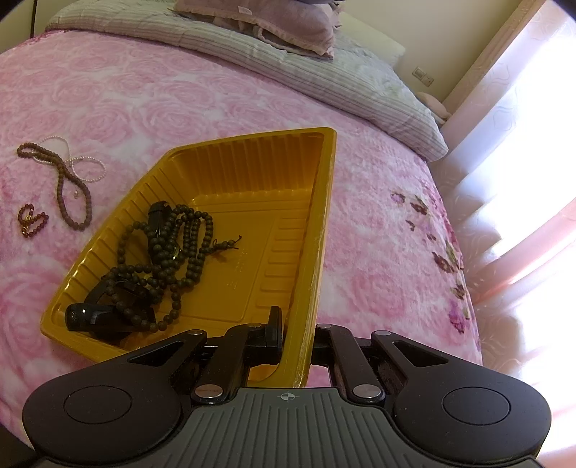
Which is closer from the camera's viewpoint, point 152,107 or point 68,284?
point 68,284

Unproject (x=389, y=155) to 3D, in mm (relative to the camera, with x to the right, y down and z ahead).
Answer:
(268, -245, 641)

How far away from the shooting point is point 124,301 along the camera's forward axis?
0.177 meters

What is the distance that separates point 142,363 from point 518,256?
1.125 meters

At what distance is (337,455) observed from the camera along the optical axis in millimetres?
36

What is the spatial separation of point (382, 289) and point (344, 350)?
0.297 metres

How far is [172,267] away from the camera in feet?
0.727

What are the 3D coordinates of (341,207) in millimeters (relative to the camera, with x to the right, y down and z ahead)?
(87, -67, 427)

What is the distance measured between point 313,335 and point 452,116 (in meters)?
1.877

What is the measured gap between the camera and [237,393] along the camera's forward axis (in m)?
0.055

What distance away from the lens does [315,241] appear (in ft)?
0.481

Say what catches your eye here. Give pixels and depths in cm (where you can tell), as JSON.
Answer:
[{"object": "pink bedspread", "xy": [179, 90], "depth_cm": 44.7}, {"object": "red bead bracelet", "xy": [43, 217]}, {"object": "mauve pillow", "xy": [281, 18], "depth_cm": 53.1}, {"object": "yellow tray", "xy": [251, 138], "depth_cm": 27.7}, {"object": "dark bead necklace", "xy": [169, 248]}, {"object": "thin pearl strand", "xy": [88, 161]}]

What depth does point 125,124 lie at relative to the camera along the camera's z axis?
1.125 ft

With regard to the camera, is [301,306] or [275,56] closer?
[301,306]

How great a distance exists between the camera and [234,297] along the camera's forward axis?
20.8cm

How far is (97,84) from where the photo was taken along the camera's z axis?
0.361 m

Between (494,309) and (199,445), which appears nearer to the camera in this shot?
(199,445)

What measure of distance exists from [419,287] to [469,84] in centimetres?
181.1
